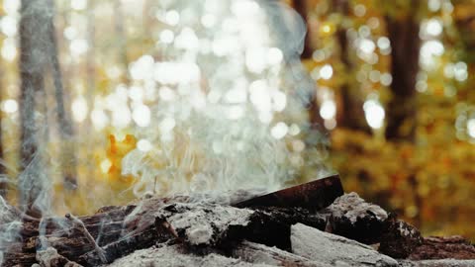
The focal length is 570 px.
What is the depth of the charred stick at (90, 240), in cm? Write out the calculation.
Opposite edges: (68, 213), (106, 261)
Real size ≈ 23.4 cm
Size in pixels = √((106 − 68)² + (261 − 213)²) = 61 px
Distance = focal length × real size / size in pixels = 570 × 23.4 / 61 = 218.7 cm
